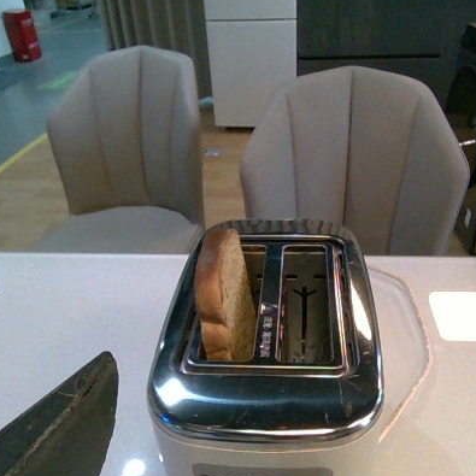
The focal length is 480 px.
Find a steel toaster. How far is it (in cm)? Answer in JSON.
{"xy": [268, 439], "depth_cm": 26.5}
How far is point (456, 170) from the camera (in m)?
1.024
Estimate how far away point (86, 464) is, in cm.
8.6
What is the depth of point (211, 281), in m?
0.328
